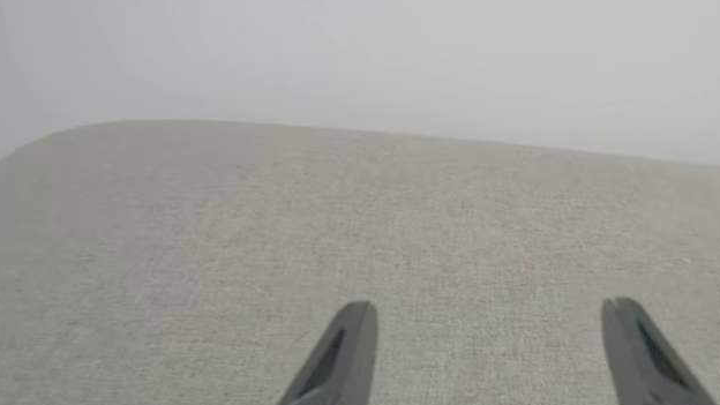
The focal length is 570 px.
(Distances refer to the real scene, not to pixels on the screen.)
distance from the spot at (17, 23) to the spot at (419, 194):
43.8 cm
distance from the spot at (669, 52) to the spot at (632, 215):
28.8 cm
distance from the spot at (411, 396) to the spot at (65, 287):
18.4 cm
